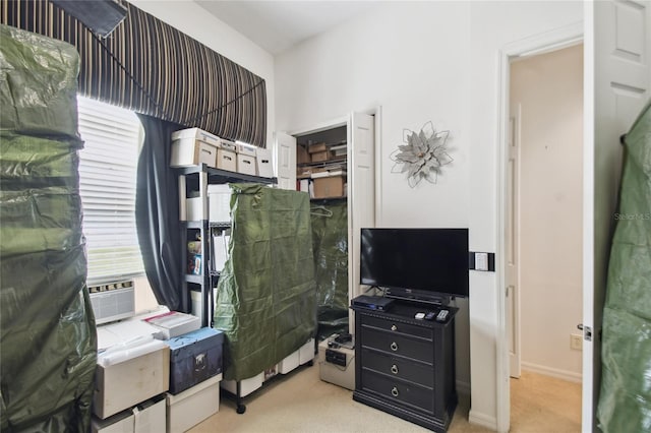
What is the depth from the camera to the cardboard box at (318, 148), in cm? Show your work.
Edge pixels: (308, 150), (326, 146)
Real size across the view ≈ 21.4 cm
Size in pixels = √((326 − 308)² + (150 − 146)²) = 18 px
Focal length ≈ 300 px
Depth = focal length × real size ÷ size in pixels = 300 × 21.4 ÷ 18 = 356.7 cm
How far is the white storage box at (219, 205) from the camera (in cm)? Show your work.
Edge pixels: (219, 184), (219, 222)
Real size across the view ≈ 29.4 cm
Size in pixels = 222 − 184 = 38 px
Depth = focal length × real size ÷ size in pixels = 300 × 29.4 ÷ 38 = 232.1 cm
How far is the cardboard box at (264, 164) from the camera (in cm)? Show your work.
Edge pixels: (264, 148), (265, 177)
Real size across the view ≈ 28.3 cm
Size in pixels = √((265 − 264)² + (177 − 148)²) = 29 px
Depth = focal length × real size ÷ size in pixels = 300 × 28.3 ÷ 29 = 292.8 cm
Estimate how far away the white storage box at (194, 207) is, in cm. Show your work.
Edge pixels: (193, 197), (193, 221)
Real size across the view ≈ 19.3 cm
Size in pixels = 221 − 197 = 24 px
Depth = focal length × real size ÷ size in pixels = 300 × 19.3 ÷ 24 = 241.2 cm
